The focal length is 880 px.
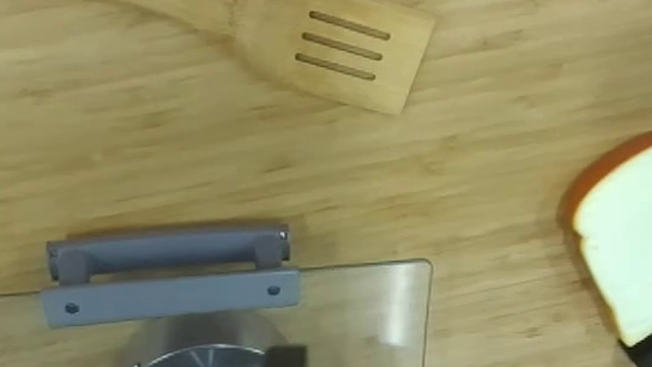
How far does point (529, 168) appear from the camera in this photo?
1.753 ft

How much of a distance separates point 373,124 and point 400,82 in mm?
29

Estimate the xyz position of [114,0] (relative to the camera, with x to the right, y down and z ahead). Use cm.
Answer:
(-10.5, -9.0, 46.0)

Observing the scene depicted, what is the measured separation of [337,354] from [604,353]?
0.200m

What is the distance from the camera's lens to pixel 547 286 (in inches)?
22.75

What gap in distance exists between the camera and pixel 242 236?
1.645 ft

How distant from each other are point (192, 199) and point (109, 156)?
0.051m

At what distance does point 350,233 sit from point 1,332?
214 millimetres

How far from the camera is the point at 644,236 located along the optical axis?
0.533m

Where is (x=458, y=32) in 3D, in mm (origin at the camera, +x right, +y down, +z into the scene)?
(74, -82, 492)

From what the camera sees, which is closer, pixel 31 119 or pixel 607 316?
pixel 31 119

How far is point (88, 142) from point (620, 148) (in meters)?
0.311

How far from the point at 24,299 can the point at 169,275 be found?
3.38 inches

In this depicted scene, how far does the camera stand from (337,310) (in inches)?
21.99

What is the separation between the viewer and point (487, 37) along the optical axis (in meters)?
0.494

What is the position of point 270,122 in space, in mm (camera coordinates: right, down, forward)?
(-30, -33, 498)

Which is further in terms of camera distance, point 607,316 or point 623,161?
point 607,316

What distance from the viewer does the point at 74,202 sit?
0.502 metres

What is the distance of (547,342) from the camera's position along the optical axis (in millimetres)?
603

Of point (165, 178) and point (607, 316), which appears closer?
point (165, 178)

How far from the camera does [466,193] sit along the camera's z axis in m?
0.536
